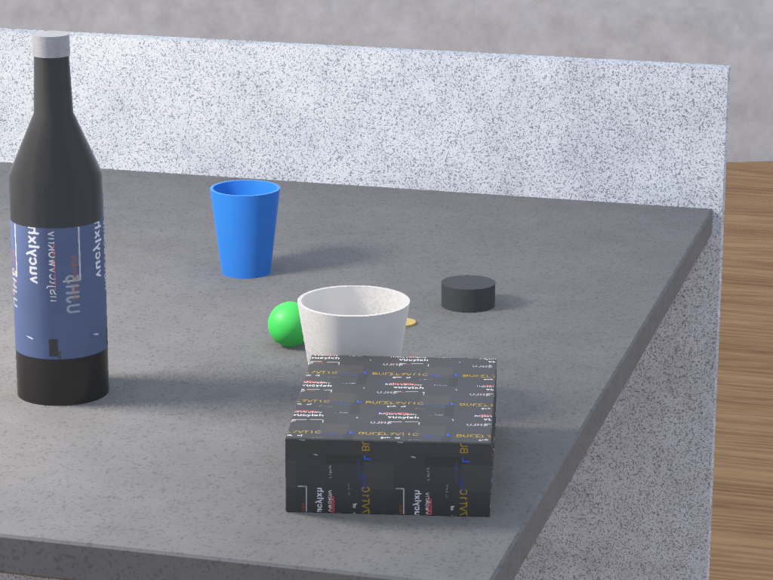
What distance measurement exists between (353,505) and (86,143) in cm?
40.9

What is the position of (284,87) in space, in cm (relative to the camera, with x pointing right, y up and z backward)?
(-11.5, 22.9, -272.8)

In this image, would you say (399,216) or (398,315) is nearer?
(398,315)

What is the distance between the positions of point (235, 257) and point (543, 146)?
46.7cm

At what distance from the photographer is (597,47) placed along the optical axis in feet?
18.366

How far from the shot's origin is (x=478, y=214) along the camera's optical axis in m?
2.606

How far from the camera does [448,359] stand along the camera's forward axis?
6.294 feet

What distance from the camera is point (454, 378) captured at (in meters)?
1.870

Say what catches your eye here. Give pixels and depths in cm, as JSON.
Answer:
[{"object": "bottle", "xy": [57, 244], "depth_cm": 194.4}, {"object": "box", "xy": [393, 436], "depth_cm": 173.9}]

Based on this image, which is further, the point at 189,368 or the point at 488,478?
the point at 189,368

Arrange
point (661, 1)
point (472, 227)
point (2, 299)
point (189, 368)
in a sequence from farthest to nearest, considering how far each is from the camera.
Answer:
point (661, 1) > point (472, 227) > point (2, 299) > point (189, 368)

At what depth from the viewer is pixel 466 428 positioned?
1757 millimetres

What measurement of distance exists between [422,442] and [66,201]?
0.393 metres

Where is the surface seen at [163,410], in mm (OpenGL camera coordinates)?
(-182, -98, -1972)

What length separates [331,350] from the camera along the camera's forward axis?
76.47 inches

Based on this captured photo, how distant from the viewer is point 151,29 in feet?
17.944

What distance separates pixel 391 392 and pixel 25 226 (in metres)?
0.340

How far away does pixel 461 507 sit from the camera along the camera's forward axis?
68.56 inches
